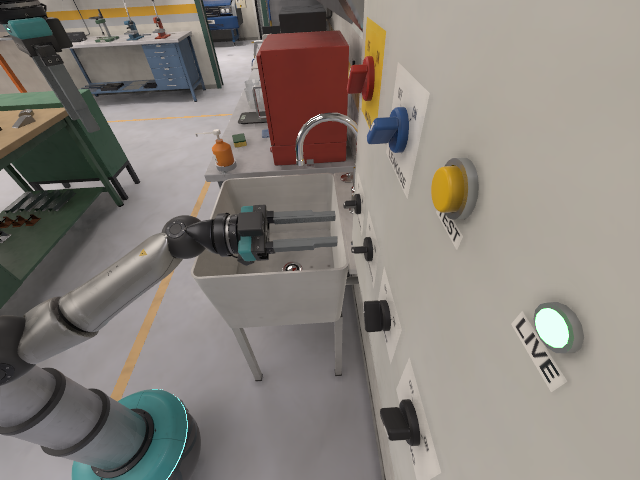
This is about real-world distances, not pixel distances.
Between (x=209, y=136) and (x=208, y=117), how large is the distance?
0.680 meters

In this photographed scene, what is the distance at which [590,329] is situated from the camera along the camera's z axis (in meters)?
0.083

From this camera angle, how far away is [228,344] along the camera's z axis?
161.2 cm

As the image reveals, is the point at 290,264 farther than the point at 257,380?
No

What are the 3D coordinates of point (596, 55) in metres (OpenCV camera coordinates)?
(0.074, -0.049, 0.076)

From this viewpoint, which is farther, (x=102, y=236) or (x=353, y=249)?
(x=102, y=236)

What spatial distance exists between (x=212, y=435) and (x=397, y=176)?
1514mm

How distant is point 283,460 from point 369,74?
1463 mm

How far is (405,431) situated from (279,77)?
1168 mm

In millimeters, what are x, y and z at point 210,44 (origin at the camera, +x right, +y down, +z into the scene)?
(-1783, -3183, 4645)

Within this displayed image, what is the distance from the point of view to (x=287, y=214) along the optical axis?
45.6 cm

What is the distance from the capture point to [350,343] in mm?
1588

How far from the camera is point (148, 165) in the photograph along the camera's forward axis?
315.7cm

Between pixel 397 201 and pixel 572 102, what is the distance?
0.610ft

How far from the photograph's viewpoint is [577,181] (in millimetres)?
84

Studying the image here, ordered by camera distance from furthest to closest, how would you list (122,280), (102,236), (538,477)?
(102,236) → (122,280) → (538,477)

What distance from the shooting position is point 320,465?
120.7 centimetres

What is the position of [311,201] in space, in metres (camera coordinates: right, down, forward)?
(-0.040, -0.182, 1.347)

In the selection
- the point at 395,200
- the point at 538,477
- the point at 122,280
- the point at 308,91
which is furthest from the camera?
the point at 308,91

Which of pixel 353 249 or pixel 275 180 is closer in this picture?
pixel 353 249

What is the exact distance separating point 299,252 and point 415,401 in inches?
43.83

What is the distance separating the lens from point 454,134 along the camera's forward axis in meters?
0.155

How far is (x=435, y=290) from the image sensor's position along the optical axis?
0.193 metres
